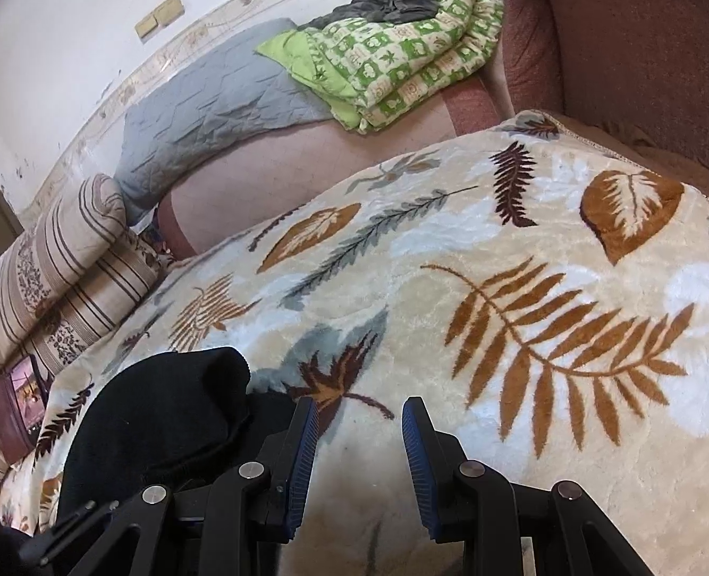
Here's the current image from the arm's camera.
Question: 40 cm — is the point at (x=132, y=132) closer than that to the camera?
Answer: nope

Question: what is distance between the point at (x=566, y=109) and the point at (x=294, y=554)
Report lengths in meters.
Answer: The actual distance between the point at (x=566, y=109) and the point at (x=294, y=554) is close to 0.777 m.

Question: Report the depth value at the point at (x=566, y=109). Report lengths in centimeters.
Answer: The point at (x=566, y=109) lies at roughly 49.2 cm from the camera.

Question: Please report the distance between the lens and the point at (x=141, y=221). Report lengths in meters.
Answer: Along the camera's viewing axis, the point at (x=141, y=221) is 0.710 m out.

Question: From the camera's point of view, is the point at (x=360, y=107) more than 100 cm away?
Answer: nope

